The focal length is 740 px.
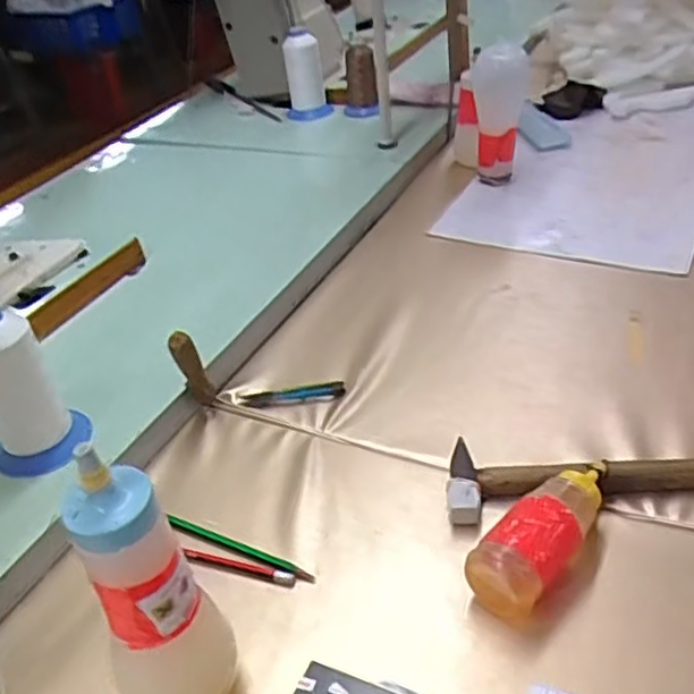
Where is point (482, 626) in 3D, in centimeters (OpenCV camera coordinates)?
(8.9, 18.3, 48.3)

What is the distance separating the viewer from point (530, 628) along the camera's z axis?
47.9 centimetres

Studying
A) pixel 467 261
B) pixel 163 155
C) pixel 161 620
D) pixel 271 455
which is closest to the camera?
pixel 161 620

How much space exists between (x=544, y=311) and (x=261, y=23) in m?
0.73

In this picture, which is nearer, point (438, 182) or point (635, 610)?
point (635, 610)

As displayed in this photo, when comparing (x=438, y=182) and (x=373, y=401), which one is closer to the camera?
(x=373, y=401)

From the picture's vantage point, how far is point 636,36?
1.24 m

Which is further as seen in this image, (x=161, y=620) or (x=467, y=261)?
(x=467, y=261)

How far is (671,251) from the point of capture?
83.4 cm

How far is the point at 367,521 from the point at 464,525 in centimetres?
7.3

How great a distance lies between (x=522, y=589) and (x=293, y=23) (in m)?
1.01

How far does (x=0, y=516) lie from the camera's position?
57.2 centimetres

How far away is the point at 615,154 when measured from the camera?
1.05 meters

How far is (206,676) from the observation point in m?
0.44

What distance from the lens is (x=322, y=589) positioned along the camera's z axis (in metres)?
0.52

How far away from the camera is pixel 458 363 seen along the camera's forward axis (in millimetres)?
713

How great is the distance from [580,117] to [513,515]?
2.693ft

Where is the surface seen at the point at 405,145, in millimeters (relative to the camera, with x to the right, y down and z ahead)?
(95, -328, 1203)

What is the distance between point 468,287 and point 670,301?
206 millimetres

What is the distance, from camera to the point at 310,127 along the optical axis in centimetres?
113.5

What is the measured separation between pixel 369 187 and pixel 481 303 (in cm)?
36.8

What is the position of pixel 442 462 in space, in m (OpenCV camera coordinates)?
(0.080, 0.096, 0.615)

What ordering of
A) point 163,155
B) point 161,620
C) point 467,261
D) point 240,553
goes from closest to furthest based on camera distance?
1. point 161,620
2. point 240,553
3. point 467,261
4. point 163,155
